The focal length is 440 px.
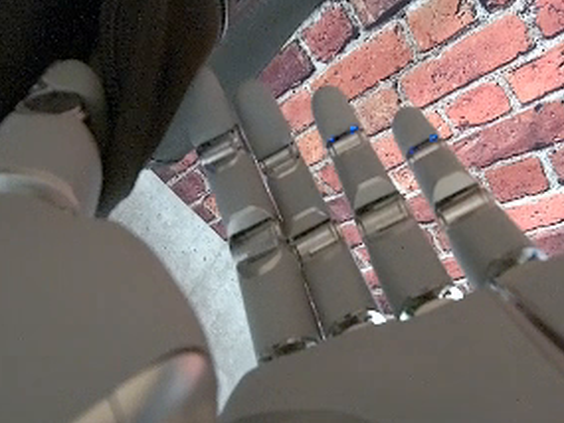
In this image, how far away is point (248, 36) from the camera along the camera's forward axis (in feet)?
1.34

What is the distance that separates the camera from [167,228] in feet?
3.99

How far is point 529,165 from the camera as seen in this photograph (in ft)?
2.15

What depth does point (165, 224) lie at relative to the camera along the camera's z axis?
1216 mm

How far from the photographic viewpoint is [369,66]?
67.6 centimetres

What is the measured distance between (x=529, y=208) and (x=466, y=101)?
7.94 inches

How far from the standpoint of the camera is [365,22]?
25.18 inches

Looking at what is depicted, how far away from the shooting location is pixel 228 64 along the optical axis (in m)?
0.43

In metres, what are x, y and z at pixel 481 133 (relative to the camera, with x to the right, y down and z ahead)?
(0.308, -0.110, 0.663)

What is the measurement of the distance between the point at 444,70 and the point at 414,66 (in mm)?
43

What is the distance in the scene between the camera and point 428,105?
0.67 m

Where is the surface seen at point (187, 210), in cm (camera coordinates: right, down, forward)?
(-26.8, -0.2, 126.9)

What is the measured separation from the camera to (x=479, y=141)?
0.67 m

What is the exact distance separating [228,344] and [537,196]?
87.1 cm

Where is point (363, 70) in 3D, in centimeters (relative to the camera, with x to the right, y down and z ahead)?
(12.8, -20.4, 68.6)

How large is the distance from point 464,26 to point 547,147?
20.7 cm
